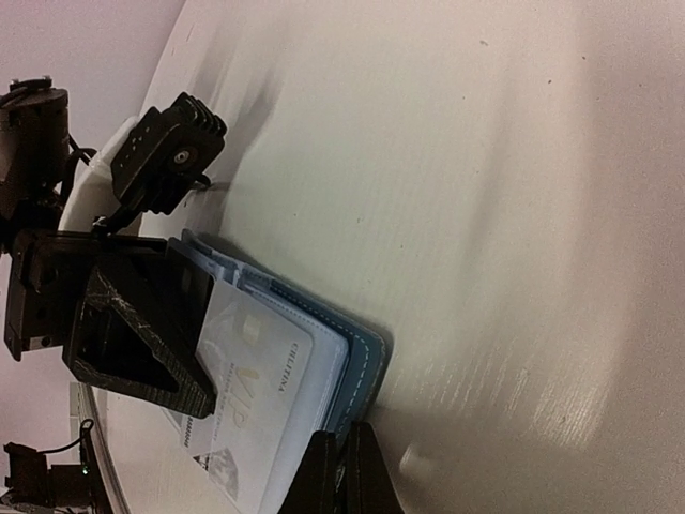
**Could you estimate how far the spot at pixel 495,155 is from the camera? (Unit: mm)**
About 82 mm

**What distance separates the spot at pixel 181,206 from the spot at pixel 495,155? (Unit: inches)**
About 8.2 in

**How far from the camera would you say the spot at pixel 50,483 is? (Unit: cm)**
About 31.6 cm

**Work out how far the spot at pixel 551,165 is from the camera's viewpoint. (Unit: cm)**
About 7.1 cm

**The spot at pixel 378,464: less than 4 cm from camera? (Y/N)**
N

